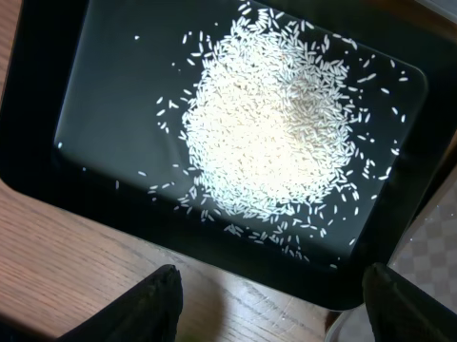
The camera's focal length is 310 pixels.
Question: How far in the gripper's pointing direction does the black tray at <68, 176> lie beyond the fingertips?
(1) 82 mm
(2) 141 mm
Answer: 2

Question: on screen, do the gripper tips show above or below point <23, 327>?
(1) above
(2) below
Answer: 1

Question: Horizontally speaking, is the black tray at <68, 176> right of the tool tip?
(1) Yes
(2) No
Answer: 2

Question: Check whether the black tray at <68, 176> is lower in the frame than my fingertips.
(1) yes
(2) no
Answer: 2

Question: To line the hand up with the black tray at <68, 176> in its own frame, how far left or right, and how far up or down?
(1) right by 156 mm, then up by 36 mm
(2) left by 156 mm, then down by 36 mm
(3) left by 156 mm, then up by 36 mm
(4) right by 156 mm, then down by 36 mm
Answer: 2

